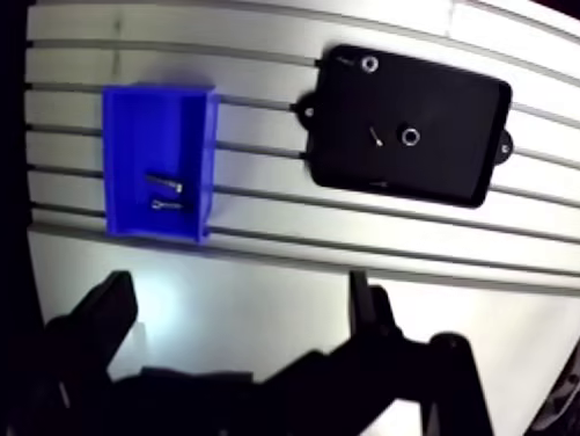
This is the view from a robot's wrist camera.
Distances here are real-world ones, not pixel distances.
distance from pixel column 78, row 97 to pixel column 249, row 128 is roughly 20.2 cm
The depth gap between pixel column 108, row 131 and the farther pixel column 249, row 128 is 7.3 cm.
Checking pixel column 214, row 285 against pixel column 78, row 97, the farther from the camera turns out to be pixel column 214, row 285.
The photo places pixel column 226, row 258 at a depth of 51.2 cm.
